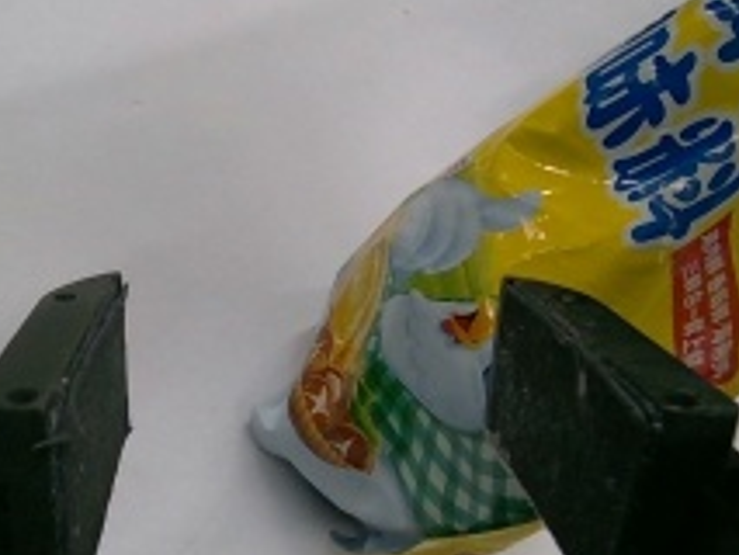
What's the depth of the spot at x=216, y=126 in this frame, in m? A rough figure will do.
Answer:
0.27 m
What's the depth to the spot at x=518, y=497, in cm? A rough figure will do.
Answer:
14 cm
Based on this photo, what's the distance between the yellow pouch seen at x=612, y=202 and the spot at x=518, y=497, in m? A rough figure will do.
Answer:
0.06 m
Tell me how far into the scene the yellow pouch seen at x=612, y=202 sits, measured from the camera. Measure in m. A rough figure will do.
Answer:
0.16 m
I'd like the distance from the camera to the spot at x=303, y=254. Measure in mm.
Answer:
255 mm
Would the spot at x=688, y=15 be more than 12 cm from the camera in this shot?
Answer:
yes
